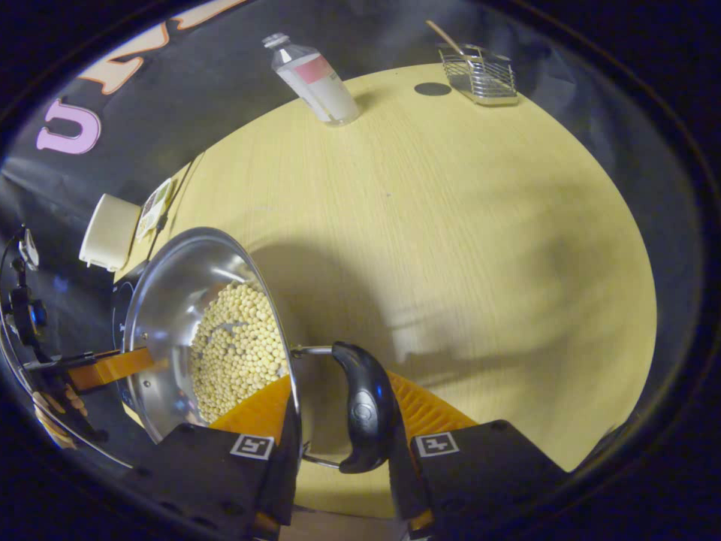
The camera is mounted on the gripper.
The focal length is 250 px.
Tell me the distance from the viewpoint to the spot at pixel (340, 346). Answer in cm. Digits only.
Answer: 11.4
How far do you reckon the spot at pixel (176, 372) is from the spot at pixel (288, 174)? Answer in cm. Digits only.
Answer: 32.6
Give me the depth of the spot at pixel (330, 315). Answer in cm. Digits only.
Answer: 20.8
